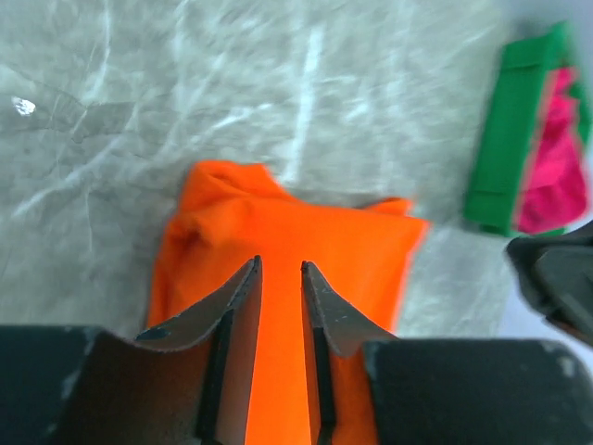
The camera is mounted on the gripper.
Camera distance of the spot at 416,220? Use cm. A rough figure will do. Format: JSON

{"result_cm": 30}

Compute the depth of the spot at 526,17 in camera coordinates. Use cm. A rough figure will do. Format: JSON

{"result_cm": 43}

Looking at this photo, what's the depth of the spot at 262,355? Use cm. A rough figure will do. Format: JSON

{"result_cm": 22}

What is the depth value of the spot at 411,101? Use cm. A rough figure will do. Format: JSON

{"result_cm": 33}

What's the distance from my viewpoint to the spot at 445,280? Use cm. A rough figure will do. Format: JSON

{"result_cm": 46}

